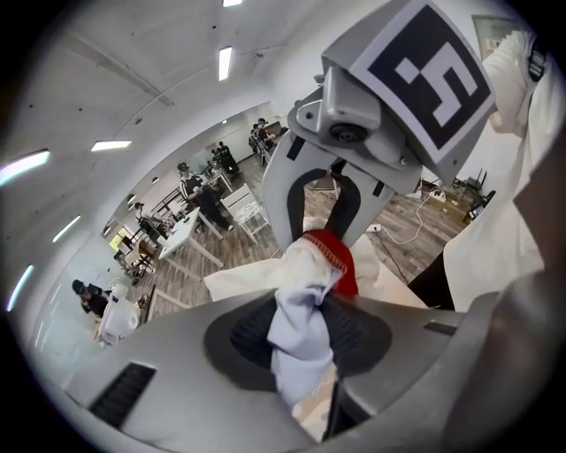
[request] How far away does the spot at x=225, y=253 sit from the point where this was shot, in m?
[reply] 1.934 meters
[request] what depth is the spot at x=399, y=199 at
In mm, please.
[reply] 1649 millimeters
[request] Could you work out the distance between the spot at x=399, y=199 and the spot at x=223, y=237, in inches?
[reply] 116.5 inches
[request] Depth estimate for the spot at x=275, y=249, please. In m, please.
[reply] 1.670 meters
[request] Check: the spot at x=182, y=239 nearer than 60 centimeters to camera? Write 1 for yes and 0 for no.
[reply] 0
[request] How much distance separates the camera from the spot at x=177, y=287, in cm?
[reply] 171.3 centimeters
